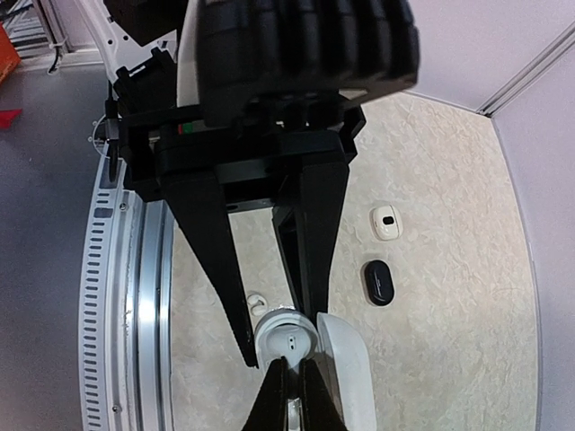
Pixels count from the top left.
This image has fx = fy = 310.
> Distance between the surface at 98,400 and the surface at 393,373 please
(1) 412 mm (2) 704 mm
(1)
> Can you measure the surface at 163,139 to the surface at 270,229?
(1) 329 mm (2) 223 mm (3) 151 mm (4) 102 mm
(1)
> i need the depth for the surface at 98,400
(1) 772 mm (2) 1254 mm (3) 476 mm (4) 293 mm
(4)
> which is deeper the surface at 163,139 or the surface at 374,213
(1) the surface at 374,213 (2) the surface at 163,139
(1)
